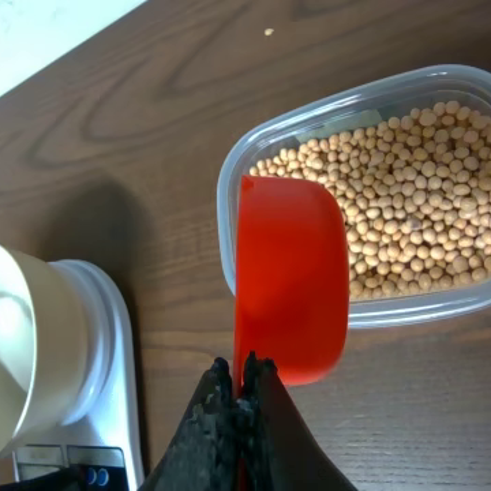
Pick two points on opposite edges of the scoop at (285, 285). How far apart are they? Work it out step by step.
Physical span ≈ 2.6 cm
Edges: (237, 284), (347, 287)
Span in pixels = sqrt((347 - 237)^2 + (287 - 284)^2) = 110 px
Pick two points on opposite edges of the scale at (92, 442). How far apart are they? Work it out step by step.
Physical span ≈ 16.1 cm
Edges: (79, 464), (102, 272)
Span in pixels = sqrt((102 - 79)^2 + (464 - 272)^2) = 193 px
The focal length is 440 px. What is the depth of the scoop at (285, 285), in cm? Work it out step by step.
Distance = focal length * physical span / span in pixels = 440 * 2.6 / 110 = 10.4 cm
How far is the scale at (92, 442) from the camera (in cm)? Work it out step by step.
Distance = focal length * physical span / span in pixels = 440 * 16.1 / 193 = 36.7 cm
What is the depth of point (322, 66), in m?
0.321
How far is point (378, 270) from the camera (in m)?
0.230
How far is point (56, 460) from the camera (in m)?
0.381
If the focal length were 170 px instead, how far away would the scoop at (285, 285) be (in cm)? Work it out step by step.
Distance = focal length * physical span / span in pixels = 170 * 2.6 / 110 = 4.0 cm
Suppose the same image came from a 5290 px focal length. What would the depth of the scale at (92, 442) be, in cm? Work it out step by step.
Distance = focal length * physical span / span in pixels = 5290 * 16.1 / 193 = 441.3 cm
